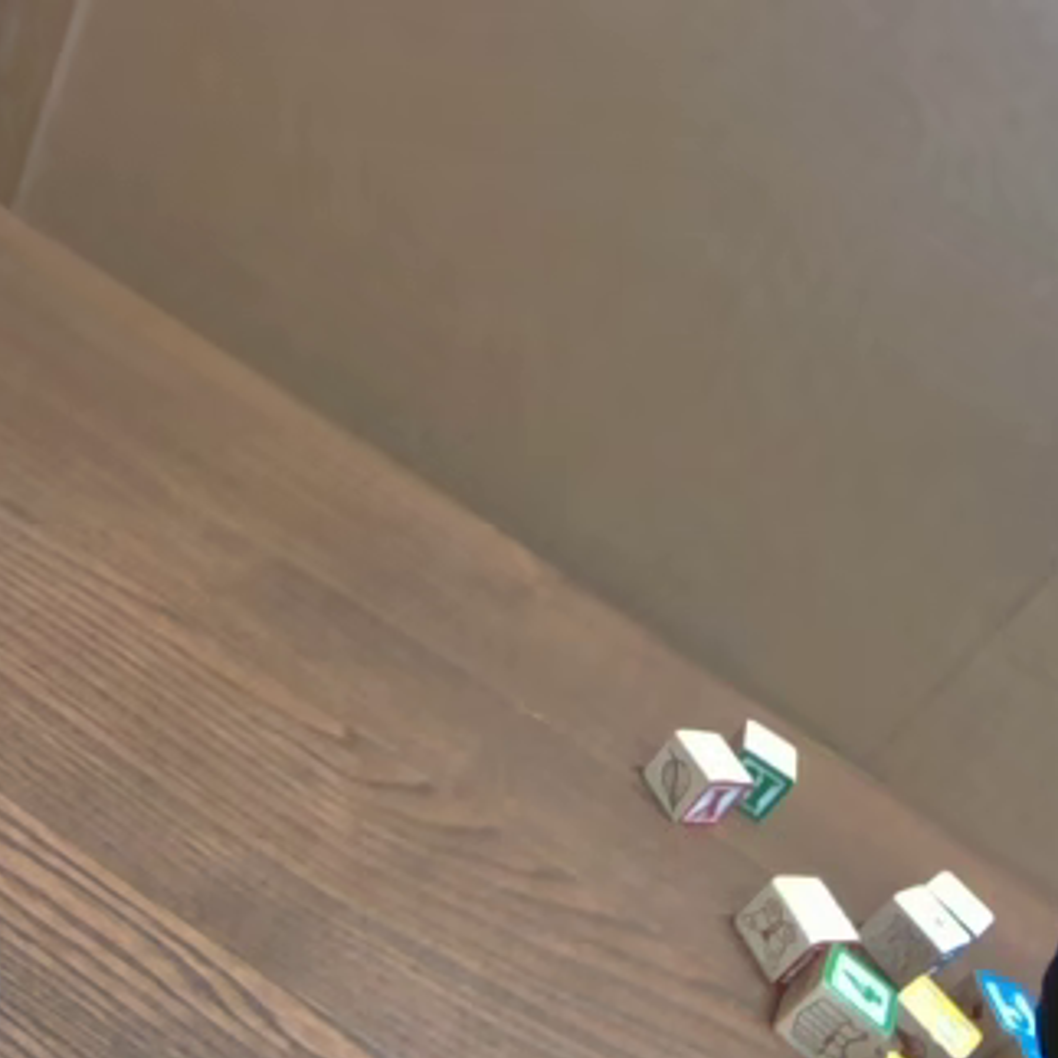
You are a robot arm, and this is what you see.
Q1. How wide is the white picture cube @ (794, 918) where the fingers would close on it, in millimeters? Digits only.
A1. 39

Q2. Find the depth of the white picture cube @ (794, 918). (in millimeters) Digits only.
A2. 412

